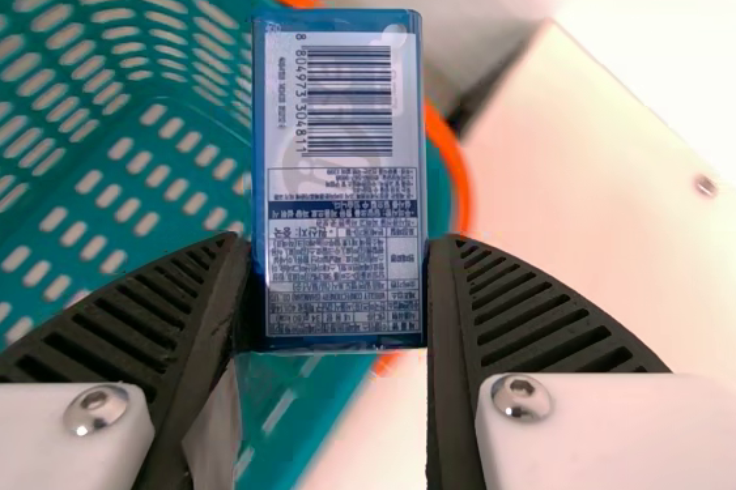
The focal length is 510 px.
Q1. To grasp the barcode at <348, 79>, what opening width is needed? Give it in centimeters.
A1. Looks like 1.9cm.

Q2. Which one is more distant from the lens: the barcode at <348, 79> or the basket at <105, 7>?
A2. The basket, it's more distant.

